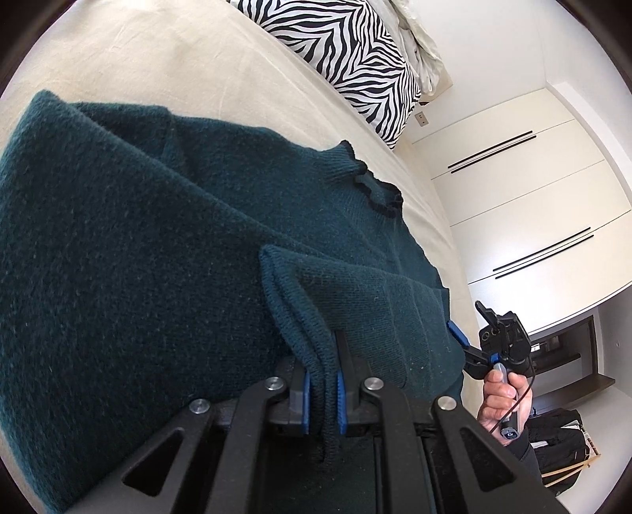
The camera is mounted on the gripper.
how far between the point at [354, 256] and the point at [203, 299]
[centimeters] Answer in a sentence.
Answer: Going straight from the point at [354, 256] to the point at [203, 299] covers 12.1 cm.
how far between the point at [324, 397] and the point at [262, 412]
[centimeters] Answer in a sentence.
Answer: Going straight from the point at [324, 397] to the point at [262, 412] covers 2.9 cm.
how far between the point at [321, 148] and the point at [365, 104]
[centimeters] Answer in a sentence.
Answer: Going straight from the point at [321, 148] to the point at [365, 104] covers 43.1 cm.
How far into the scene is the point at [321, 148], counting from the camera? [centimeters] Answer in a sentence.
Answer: Seen from the camera, the point at [321, 148] lies at a depth of 20.0 cm.
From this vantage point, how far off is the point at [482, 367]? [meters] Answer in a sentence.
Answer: Relative to the camera, the point at [482, 367] sits at a depth of 0.314 m.
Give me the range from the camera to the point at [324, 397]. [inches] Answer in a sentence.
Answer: Along the camera's viewing axis, the point at [324, 397] is 3.3 in out.
